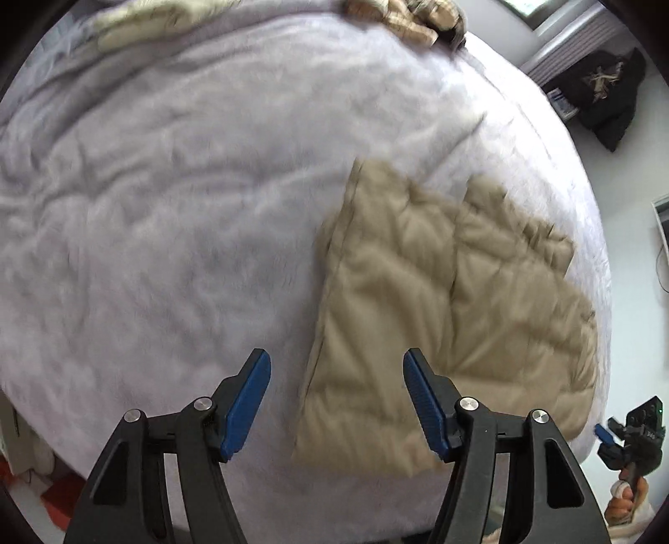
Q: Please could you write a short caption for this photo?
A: Gripper above a tan padded garment on a bed
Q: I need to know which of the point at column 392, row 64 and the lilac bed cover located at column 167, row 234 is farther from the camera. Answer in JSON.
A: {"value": "point at column 392, row 64"}
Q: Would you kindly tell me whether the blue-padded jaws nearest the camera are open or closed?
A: Open
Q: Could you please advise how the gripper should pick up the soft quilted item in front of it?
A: Pinch a fold or edge gently
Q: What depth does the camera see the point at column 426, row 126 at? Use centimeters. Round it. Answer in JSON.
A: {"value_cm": 34}
